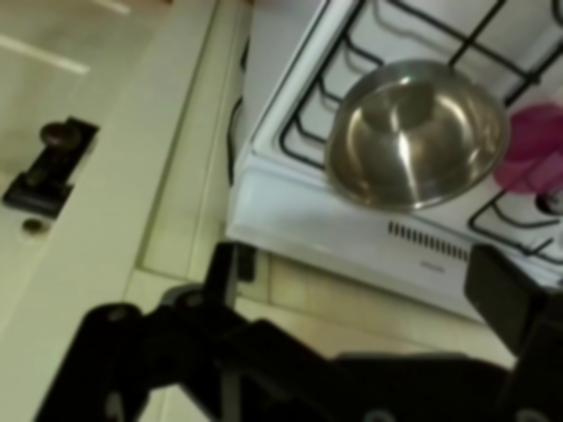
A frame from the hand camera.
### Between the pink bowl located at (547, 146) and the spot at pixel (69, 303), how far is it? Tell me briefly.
roughly 57.9 centimetres

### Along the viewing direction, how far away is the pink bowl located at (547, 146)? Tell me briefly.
About 51.6 centimetres from the camera.

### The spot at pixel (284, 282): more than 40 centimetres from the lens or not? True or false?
true

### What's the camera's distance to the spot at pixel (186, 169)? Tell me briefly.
Roughly 72.5 centimetres from the viewpoint.

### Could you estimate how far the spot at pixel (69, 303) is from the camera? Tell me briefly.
Roughly 47.5 centimetres from the viewpoint.

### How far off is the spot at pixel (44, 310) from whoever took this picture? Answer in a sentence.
The spot at pixel (44, 310) sits about 45.9 centimetres away.

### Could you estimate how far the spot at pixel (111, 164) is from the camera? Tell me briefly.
About 64.1 centimetres from the camera.

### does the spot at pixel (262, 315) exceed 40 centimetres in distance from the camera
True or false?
true

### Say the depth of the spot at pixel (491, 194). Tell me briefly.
Maybe 63.0 centimetres.

